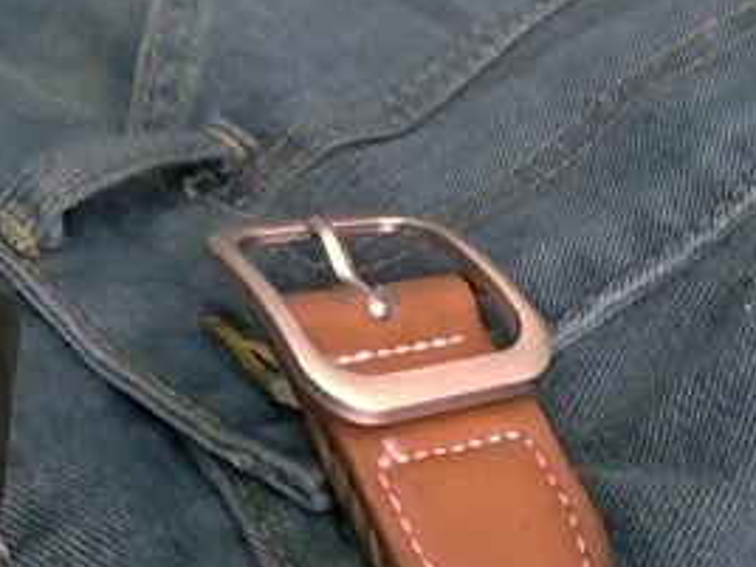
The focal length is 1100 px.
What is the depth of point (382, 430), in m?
0.14
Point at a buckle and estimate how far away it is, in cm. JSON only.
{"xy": [370, 399], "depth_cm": 14.3}
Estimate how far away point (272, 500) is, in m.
0.15
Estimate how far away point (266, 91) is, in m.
0.23
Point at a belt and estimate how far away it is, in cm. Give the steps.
Location: (475, 526)
Edges: (363, 548), (564, 450)
Span in pixels = sqrt((564 - 363)**2 + (548 - 450)**2) = 224 px
Physical span ~ 2.9 cm
Depth = focal length * physical span / span in pixels = 1100 * 2.9 / 224 = 14.2 cm
